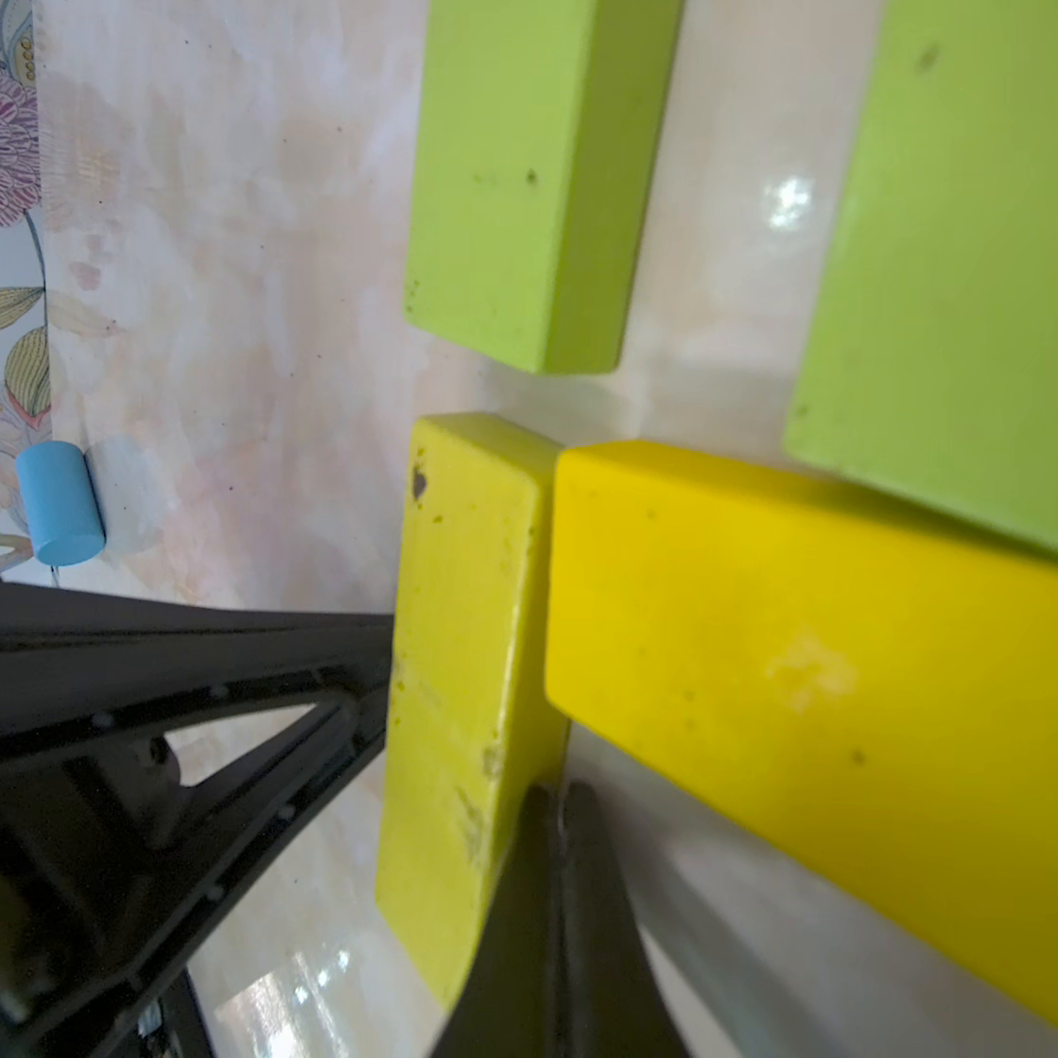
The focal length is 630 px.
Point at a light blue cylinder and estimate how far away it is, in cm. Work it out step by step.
Pixel: (52, 464)
Endpoints: (45, 443), (74, 563)
Apparent size = sqrt((74 - 45)**2 + (563 - 443)**2) = 123 px
Physical size ~ 6.2 cm
Depth = focal length * physical size / apparent size = 630 * 6.2 / 123 = 31.8 cm
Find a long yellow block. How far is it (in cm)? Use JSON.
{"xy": [474, 724], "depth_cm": 8.5}
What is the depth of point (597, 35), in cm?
6.6
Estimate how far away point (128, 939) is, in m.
0.094
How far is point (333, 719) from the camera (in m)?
0.113
